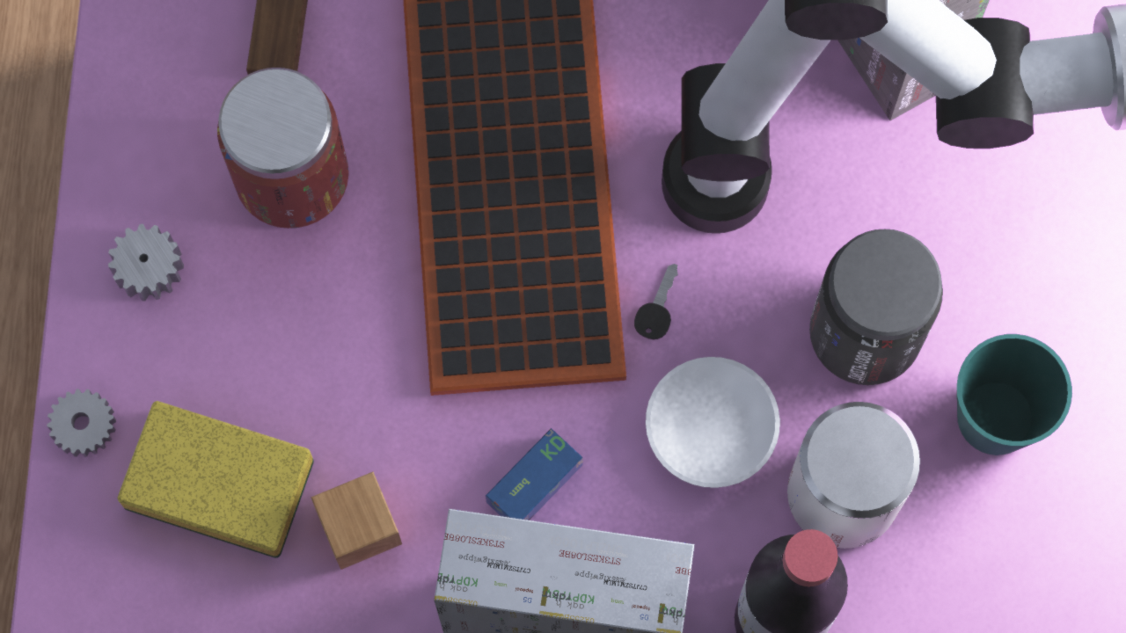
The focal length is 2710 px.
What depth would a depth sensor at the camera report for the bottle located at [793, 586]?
The bottle located at [793, 586] lies at roughly 1.56 m from the camera.

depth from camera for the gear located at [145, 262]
The gear located at [145, 262] sits 1.80 m from the camera.

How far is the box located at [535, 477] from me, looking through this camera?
Along the camera's viewing axis, the box located at [535, 477] is 1.76 m out.

